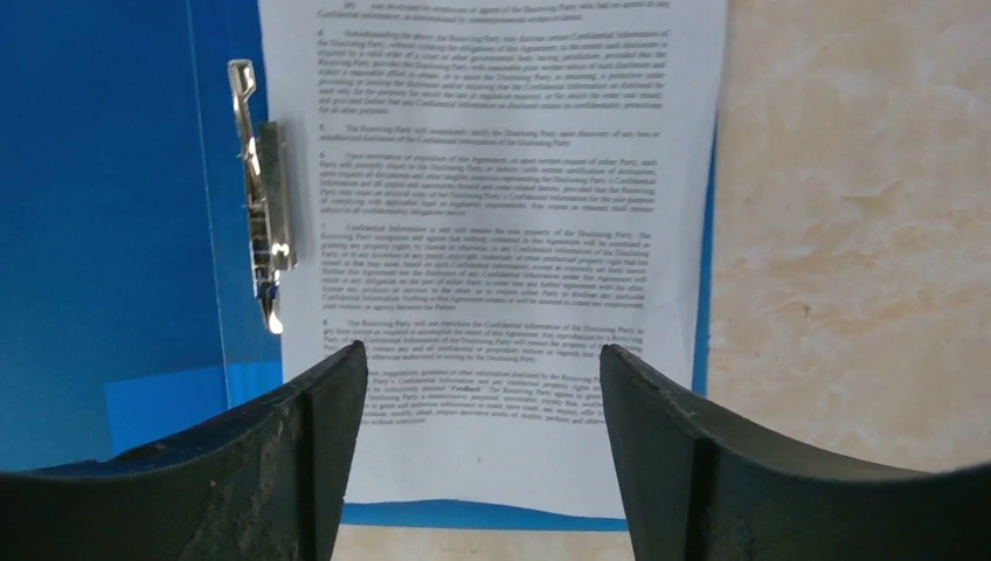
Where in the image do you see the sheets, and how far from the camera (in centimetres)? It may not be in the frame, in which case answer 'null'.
column 501, row 199, 25.3 centimetres
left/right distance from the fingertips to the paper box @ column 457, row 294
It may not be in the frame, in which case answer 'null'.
null
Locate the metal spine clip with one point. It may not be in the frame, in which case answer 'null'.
column 267, row 210
